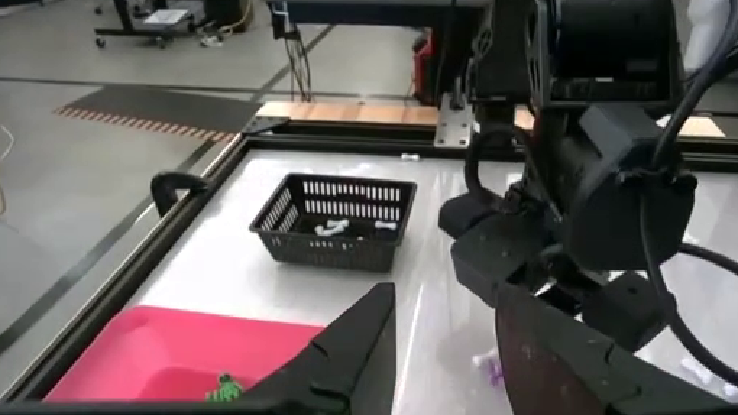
Q1. Can you tell me which is farther away, the point at [355, 255] or the point at [201, 55]?
A1. The point at [201, 55] is further.

Q2. Seen from the camera, which is farther off, the point at [20, 275] or the point at [439, 48]?
A2. The point at [20, 275], it's more distant.

Q3. From this vantage point, how far off is the point at [243, 44]?
A3. It's roughly 3.91 m from the lens.

Q4. What distance separates the point at [207, 48] from the point at [560, 83]?
A4. The distance is about 4.06 m.

Q5. what is distance of the point at [560, 83] to the camera
A5. It's 0.25 m away.

Q6. i need the depth for the point at [207, 48]
A6. Maybe 3.88 m.

